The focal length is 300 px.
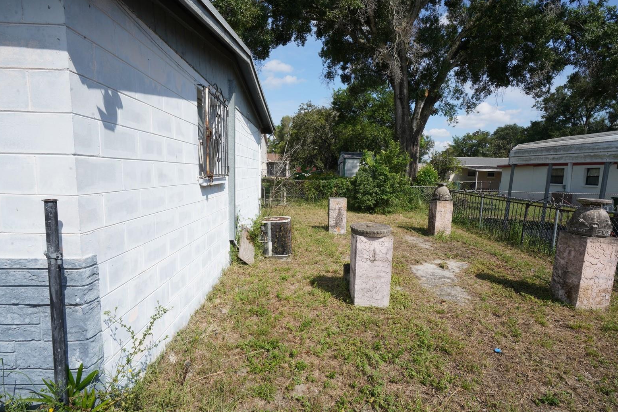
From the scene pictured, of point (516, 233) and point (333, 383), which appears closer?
point (333, 383)

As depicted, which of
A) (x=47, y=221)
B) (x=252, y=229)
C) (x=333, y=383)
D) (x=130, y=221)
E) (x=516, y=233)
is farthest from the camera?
(x=516, y=233)

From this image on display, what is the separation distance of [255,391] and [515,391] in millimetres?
2244

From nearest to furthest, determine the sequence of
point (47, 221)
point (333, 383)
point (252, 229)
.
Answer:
point (47, 221), point (333, 383), point (252, 229)

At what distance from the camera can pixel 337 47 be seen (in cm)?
1499

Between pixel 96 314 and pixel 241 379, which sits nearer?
pixel 96 314

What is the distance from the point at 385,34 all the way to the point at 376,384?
14113 mm

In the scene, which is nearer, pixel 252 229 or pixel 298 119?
pixel 252 229

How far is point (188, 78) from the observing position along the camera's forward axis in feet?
11.3

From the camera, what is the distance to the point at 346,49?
15.3 meters

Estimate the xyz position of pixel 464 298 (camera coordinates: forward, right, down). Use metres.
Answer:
(4.48, 2.34, 1.40)

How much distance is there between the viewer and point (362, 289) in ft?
13.1

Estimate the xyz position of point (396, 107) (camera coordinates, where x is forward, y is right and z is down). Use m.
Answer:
(15.56, 4.59, -5.11)

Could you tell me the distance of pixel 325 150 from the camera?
33558 mm

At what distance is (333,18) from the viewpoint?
11.8m

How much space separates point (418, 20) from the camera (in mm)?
14397

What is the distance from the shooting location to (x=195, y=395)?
235 cm

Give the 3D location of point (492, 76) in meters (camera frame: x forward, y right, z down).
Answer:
(15.51, 9.56, -6.74)

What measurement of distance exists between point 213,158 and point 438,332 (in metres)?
3.59

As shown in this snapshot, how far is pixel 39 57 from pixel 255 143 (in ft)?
21.7

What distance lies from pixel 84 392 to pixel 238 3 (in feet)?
34.1

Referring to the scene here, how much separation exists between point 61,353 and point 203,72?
342cm

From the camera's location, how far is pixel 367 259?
390cm
